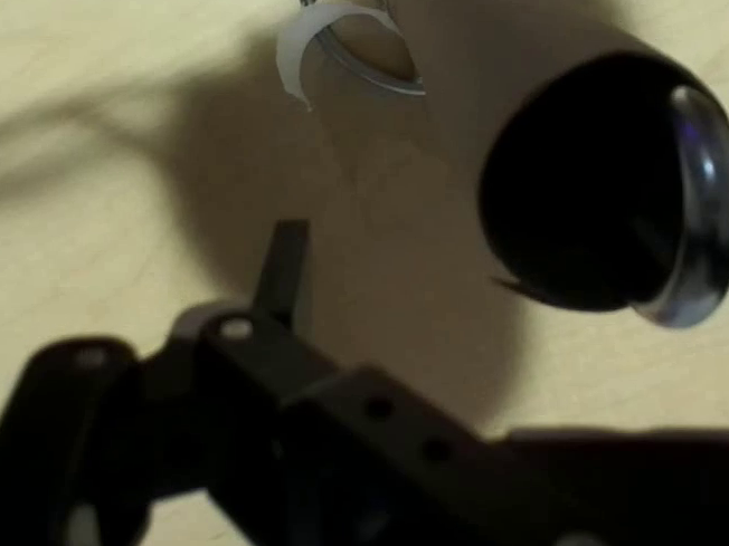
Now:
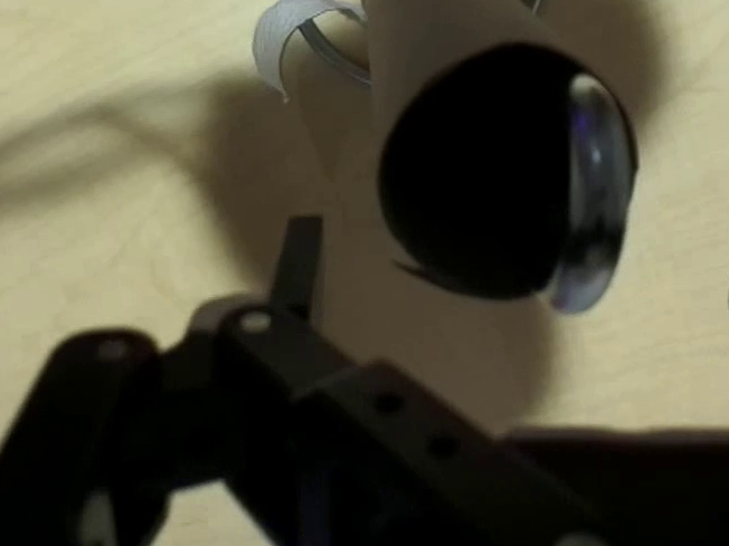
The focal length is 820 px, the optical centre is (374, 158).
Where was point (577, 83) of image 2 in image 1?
[678, 92]
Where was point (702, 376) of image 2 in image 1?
[726, 365]
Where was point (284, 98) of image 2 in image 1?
[308, 107]
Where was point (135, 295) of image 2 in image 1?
[159, 310]
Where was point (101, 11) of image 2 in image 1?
[116, 27]
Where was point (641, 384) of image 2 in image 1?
[666, 375]
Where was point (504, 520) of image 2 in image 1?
on the gripper
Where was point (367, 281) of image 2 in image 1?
[391, 286]
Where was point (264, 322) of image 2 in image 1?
on the gripper
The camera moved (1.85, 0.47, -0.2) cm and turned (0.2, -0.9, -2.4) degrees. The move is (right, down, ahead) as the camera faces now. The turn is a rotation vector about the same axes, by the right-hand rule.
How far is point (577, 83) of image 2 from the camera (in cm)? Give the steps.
Same point in image 1: (678, 92)
Lens distortion: small
Without the rotation = (678, 92) rotated by (-0.2, 0.9, 2.4) degrees = (695, 108)
Shift in x = 695 - 577 = 118 px
Pixels from centre = 695 - 374 = 321 px
Depth = (focal length × move right - pixels from centre × move ahead) / shift = (820 × 1.85 - 321 × (-0.2)) / 118 = (1517 - (-64.2)) / 118 = 1581.2 / 118 = 13.4 cm
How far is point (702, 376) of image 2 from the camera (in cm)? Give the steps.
Same point in image 1: (726, 365)
Lens distortion: small
Without the rotation = (726, 365) rotated by (-0.2, 0.9, 2.4) degrees = (733, 384)
Shift in x = 733 - 702 = 31 px
Pixels from centre = 733 - 374 = 359 px
Depth = (focal length × move right - pixels from centre × move ahead) / shift = (820 × 1.85 - 359 × (-0.2)) / 31 = (1517 - (-71.8)) / 31 = 1588.8 / 31 = 51.3 cm
